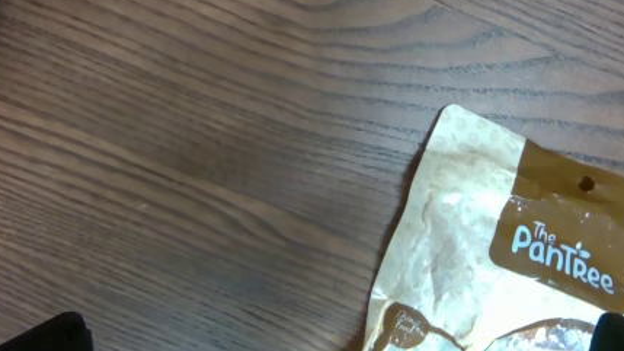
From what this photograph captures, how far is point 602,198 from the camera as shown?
0.717 ft

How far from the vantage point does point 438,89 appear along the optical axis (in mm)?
230

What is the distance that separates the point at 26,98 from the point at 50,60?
0.072 ft

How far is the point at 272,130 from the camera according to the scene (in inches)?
9.24

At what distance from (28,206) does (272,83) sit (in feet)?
0.450

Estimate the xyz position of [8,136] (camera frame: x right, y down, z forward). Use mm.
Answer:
(-150, -19, 239)

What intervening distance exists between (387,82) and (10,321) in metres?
0.227

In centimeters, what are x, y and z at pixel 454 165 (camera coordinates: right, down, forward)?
(6.8, -0.5, 22.2)

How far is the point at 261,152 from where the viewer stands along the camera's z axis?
236 mm

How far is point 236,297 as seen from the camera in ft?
0.795

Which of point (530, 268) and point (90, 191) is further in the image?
point (90, 191)

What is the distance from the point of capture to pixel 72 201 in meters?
0.241

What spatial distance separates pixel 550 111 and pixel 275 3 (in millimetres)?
146

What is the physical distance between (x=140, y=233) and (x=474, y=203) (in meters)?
0.164

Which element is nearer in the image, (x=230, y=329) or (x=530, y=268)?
(x=530, y=268)

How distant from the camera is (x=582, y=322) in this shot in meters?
0.210

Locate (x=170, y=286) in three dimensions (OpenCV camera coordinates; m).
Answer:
(-0.071, 0.056, 0.243)

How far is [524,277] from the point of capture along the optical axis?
0.209 meters

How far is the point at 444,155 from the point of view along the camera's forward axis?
0.227m

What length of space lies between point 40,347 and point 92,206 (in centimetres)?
17.3
